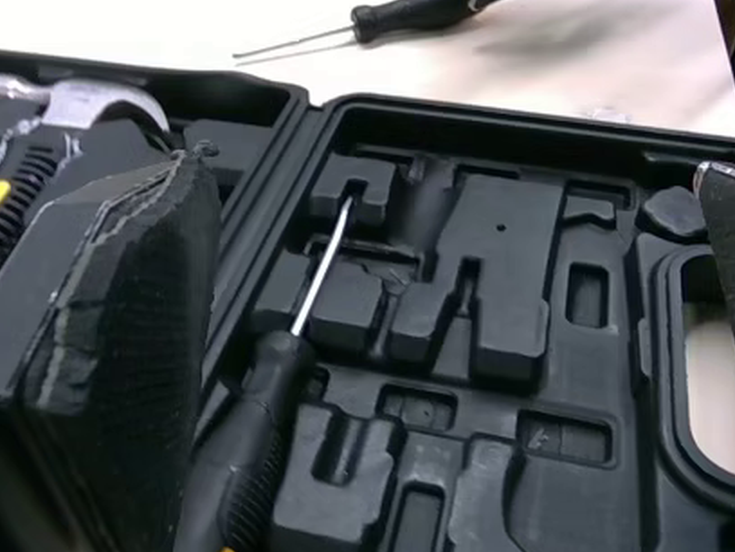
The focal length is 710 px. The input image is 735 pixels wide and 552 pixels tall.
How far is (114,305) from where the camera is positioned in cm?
6.3

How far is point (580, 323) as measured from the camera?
9.85 inches

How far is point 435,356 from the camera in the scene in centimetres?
23.2

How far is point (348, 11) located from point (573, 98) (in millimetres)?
165

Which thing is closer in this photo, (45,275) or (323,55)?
(45,275)

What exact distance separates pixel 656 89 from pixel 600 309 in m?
0.18

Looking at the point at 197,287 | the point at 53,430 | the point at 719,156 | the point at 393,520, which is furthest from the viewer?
the point at 719,156

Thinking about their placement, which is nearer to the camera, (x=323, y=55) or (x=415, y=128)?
(x=415, y=128)

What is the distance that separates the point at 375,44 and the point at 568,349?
256mm

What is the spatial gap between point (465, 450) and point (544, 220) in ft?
0.33

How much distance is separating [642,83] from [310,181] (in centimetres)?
21.4

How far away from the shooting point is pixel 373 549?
0.19 metres

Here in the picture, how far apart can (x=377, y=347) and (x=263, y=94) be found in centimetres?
14.4

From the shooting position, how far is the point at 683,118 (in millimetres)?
356

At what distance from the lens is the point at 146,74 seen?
1.096ft

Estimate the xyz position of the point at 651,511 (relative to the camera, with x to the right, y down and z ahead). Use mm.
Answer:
(76, 63, 186)

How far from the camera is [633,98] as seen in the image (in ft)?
1.21

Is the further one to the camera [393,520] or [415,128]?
[415,128]

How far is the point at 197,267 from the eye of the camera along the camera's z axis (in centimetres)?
8.7

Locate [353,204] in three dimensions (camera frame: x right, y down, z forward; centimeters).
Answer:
(-0.5, -2.8, 28.0)

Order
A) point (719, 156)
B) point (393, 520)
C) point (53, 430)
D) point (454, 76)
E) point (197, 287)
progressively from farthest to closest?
point (454, 76) > point (719, 156) > point (393, 520) > point (197, 287) > point (53, 430)

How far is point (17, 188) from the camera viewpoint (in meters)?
0.28

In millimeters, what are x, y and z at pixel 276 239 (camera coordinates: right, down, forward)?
(-32, -13, 255)
